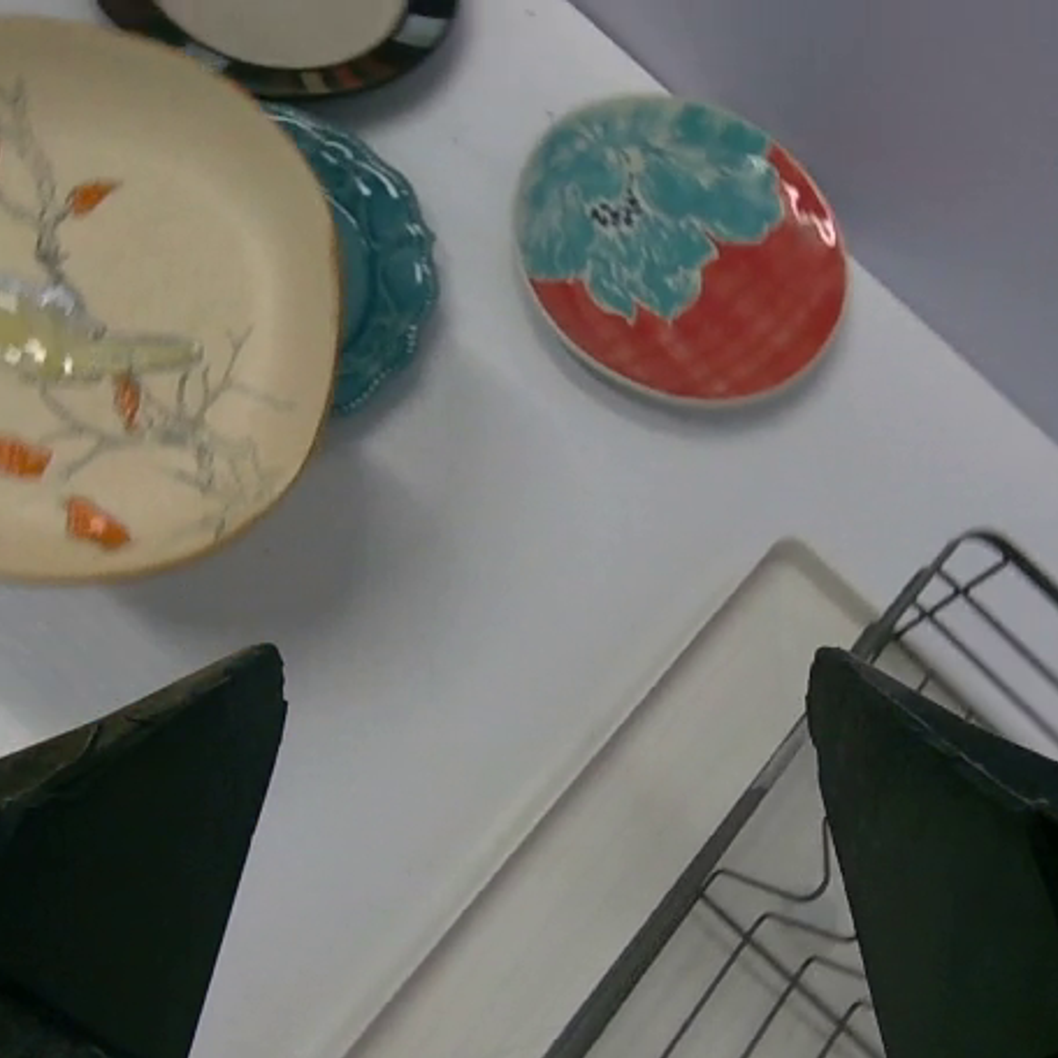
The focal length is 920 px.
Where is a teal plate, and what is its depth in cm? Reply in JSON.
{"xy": [388, 279], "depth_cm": 51.0}
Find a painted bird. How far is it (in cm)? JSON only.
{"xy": [29, 325], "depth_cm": 33.0}
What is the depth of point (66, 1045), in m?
0.09
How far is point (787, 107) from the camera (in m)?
0.57
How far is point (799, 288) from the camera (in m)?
0.57
